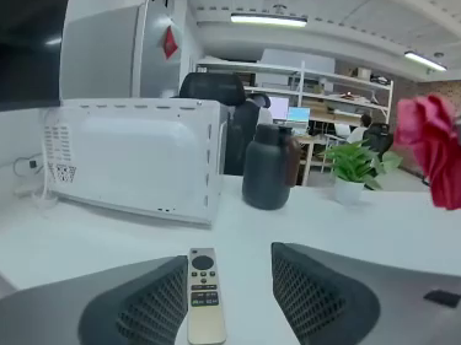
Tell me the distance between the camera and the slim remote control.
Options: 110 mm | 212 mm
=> 212 mm
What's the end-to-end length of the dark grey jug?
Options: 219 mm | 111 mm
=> 219 mm
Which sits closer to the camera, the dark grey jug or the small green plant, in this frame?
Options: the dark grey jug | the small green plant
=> the dark grey jug
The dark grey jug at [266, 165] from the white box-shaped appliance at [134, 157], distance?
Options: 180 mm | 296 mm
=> 296 mm
